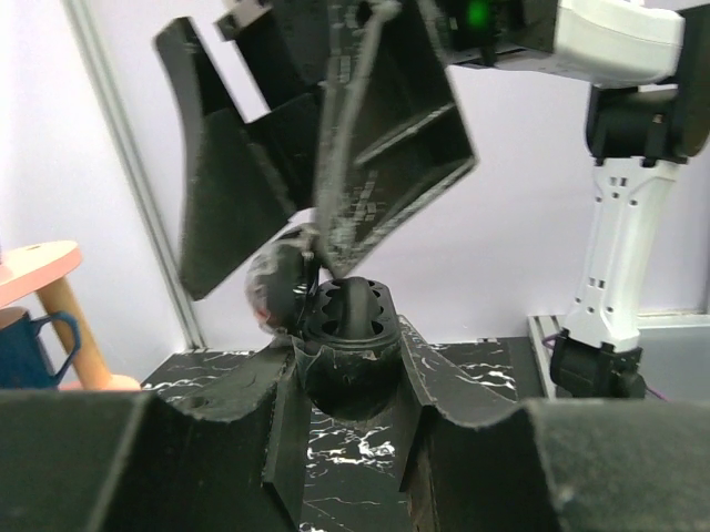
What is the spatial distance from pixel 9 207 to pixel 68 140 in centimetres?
16.5

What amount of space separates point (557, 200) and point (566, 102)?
0.513 ft

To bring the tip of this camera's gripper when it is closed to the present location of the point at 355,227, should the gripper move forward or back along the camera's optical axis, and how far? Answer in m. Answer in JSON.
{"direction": "back", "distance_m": 0.018}

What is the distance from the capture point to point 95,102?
2.625ft

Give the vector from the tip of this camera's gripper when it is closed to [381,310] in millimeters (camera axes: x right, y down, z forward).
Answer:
(8, -9, -38)

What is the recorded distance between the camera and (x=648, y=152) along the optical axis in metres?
0.393

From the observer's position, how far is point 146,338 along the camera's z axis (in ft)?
2.932

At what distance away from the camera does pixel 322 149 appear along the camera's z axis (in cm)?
13.1

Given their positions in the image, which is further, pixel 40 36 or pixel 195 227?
pixel 40 36

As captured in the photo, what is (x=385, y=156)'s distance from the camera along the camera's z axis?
0.147 m

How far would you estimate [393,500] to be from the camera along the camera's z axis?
8.9 cm

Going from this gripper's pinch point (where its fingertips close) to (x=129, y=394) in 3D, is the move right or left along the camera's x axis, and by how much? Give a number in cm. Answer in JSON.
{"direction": "left", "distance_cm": 1.6}

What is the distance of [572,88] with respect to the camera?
0.663 meters

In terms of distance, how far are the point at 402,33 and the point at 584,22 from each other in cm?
22.9

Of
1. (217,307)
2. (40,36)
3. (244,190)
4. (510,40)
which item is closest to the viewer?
(244,190)

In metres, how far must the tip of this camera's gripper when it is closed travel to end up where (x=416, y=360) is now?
0.051

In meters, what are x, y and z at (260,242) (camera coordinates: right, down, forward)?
(-0.045, -0.013, 0.200)

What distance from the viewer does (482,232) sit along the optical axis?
0.778 metres

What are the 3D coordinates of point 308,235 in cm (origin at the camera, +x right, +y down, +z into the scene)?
(-1.3, -1.0, 12.1)

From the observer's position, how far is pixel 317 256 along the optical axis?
0.400ft

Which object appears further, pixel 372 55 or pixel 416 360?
pixel 372 55

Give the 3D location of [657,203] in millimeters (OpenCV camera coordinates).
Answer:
(288, -64, 410)

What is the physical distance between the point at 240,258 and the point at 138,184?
2.631ft

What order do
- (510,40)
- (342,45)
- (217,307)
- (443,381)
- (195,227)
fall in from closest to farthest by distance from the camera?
1. (443,381)
2. (342,45)
3. (195,227)
4. (510,40)
5. (217,307)

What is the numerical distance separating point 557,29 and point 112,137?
0.829m

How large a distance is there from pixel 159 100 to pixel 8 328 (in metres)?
0.562
